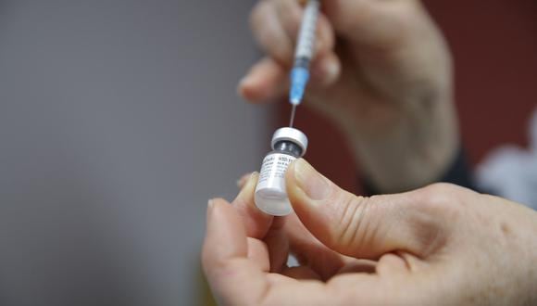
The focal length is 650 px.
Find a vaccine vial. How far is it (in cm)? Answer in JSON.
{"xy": [277, 170], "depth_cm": 24.0}
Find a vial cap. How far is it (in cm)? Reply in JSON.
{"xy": [291, 137], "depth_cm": 25.2}
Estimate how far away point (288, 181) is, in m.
0.234
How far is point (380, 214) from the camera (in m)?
0.234
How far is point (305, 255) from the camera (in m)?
0.264
